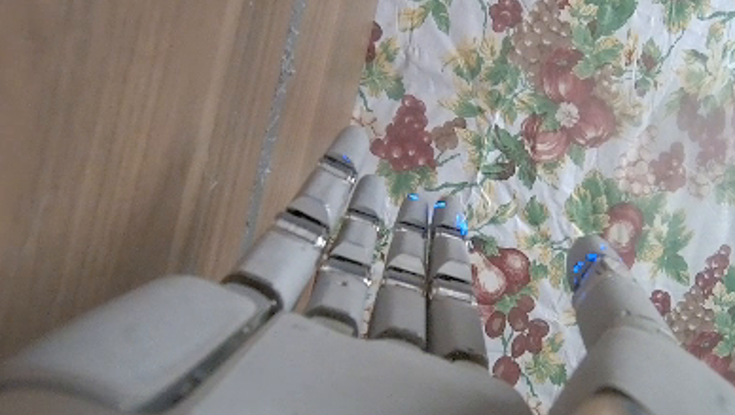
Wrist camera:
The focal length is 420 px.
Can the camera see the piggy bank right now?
No.
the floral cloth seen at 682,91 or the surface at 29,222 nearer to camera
surface at 29,222
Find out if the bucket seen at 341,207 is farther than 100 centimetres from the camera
Bucket not found.
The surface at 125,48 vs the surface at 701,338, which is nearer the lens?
surface at 125,48
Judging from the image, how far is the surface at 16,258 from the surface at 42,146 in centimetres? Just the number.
2.9
